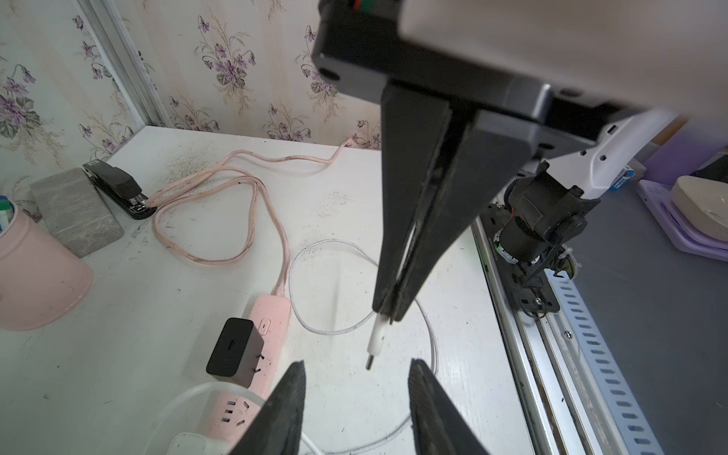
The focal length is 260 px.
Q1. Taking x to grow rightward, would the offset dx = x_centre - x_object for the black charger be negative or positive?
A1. positive

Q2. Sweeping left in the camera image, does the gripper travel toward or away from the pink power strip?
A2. toward

